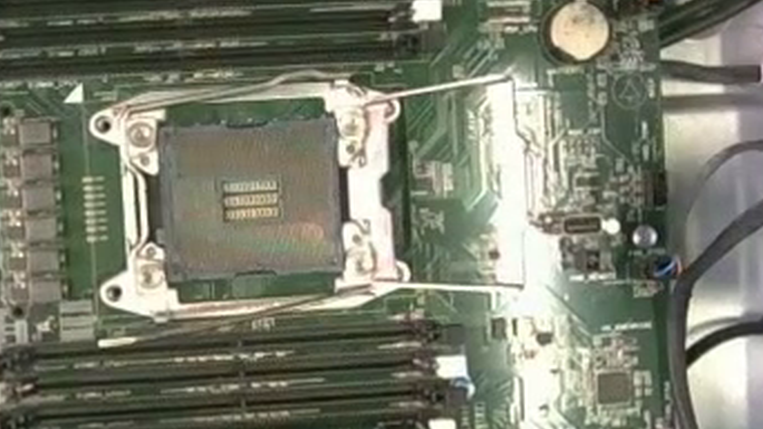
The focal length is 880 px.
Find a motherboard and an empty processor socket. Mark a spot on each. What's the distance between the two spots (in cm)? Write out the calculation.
Motherboard: at (248, 249), depth ≈ 29.2 cm
Empty processor socket: at (248, 199), depth ≈ 29.2 cm
Difference in the image plane ≈ 1.6 cm
Depth difference = 29.2 - 29.2 = 0.0 cm
Distance = √(difference in the image plane² + depth difference²) = √(1.6² + 0.0²) = 1.6 cm
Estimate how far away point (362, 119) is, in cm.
29.0
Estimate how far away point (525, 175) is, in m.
0.24
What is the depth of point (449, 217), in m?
0.30
